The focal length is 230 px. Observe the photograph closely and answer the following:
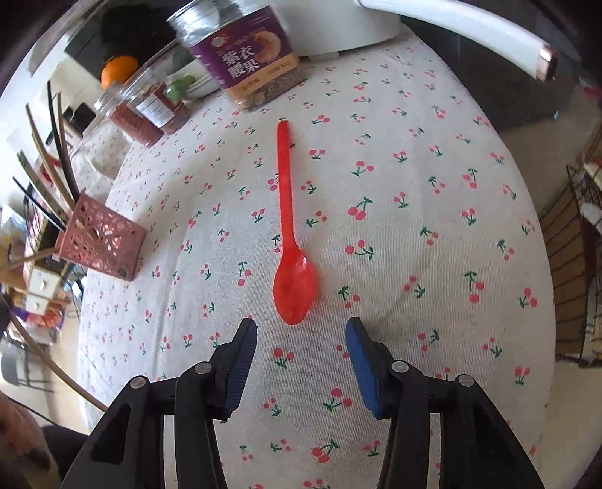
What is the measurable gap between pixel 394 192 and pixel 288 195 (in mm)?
76

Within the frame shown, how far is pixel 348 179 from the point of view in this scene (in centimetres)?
15.5

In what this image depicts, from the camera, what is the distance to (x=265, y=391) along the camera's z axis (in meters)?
0.130

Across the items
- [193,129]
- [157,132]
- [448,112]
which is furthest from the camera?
[157,132]

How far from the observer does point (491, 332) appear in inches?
3.64

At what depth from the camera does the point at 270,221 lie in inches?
6.56

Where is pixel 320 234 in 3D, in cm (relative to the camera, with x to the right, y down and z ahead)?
(1.1, -2.0, 15.0)

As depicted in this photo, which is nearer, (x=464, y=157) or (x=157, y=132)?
(x=464, y=157)

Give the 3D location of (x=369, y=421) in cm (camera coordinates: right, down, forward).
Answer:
(3.7, 8.7, 10.3)

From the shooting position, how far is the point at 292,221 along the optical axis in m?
0.159

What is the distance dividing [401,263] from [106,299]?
1.144 feet

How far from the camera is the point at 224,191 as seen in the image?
0.196m

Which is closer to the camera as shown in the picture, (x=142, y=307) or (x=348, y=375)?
(x=348, y=375)

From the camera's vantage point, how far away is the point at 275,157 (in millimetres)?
186

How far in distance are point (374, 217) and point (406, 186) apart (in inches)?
1.31

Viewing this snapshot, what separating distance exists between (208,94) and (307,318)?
38.5cm

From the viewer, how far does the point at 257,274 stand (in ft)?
0.516

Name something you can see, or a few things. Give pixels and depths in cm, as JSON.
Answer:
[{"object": "tabletop", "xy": [413, 210], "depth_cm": 13.2}]
